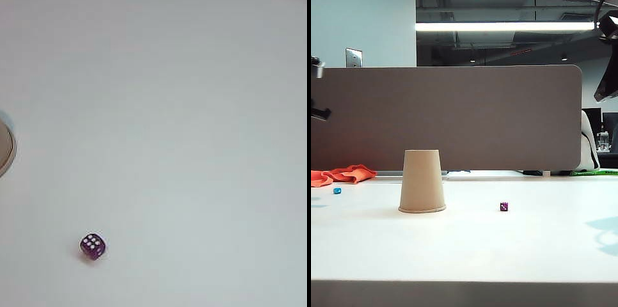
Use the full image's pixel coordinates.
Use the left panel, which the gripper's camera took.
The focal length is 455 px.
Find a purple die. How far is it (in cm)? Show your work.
Position in the image: (92, 245)
Opposite edges: (84, 236), (102, 255)
Size in the image = √((102 - 84)² + (255 - 236)²) = 26 px
Actual size ≈ 1.7 cm
Depth = focal length × actual size / size in the image = 455 × 1.7 / 26 = 29.8 cm
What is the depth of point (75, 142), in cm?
35.0
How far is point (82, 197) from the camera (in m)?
0.324
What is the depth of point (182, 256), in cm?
30.3
